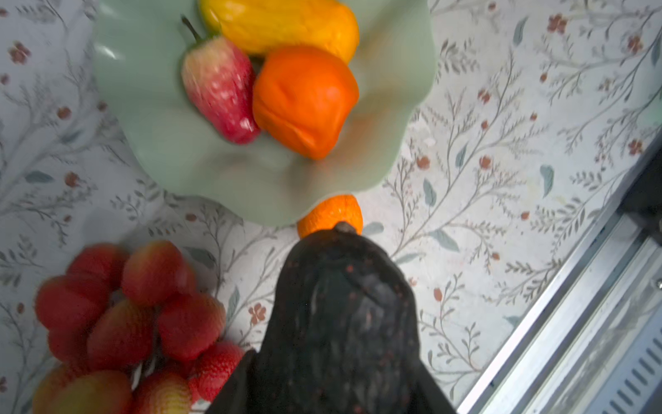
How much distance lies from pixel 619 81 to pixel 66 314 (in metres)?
0.474

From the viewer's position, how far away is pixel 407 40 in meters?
0.200

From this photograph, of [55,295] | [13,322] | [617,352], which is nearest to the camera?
[55,295]

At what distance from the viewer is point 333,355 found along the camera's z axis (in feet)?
0.204

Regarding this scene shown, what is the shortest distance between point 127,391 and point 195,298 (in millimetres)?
55

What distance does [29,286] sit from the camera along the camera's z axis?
8.85 inches

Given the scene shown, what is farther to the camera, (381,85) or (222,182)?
(381,85)

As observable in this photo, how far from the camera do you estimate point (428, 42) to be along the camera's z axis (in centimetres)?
19.3

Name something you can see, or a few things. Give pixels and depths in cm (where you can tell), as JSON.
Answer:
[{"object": "dark avocado", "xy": [338, 321], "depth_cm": 6.3}, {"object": "strawberry", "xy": [220, 89], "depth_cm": 20.0}, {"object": "smaller orange", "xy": [331, 214]}]

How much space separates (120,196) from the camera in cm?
23.2

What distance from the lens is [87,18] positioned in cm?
23.6

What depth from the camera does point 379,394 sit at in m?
0.063

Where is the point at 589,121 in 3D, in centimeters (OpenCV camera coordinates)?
(24.0, -7.4, 26.3)

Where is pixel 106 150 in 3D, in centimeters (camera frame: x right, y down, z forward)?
(-18.9, -4.4, 23.3)

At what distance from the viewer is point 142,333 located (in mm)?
174

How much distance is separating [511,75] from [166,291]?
1.064 ft

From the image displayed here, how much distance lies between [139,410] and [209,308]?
6.1 centimetres

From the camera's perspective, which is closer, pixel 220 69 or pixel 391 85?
pixel 220 69
